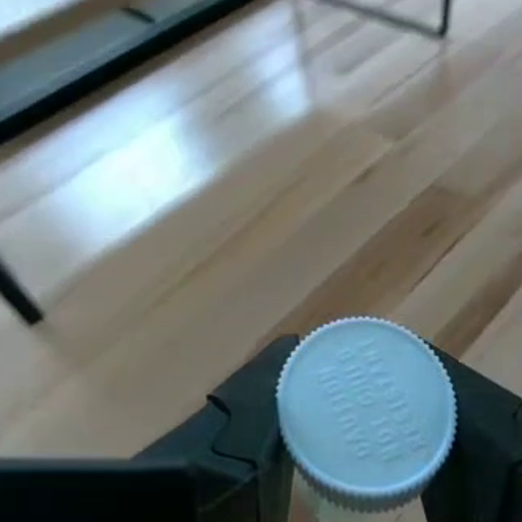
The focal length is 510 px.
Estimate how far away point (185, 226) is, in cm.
34.0
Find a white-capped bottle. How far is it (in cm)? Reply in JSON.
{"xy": [366, 410], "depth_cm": 7.2}
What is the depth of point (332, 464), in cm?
6.9
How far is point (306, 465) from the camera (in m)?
0.069
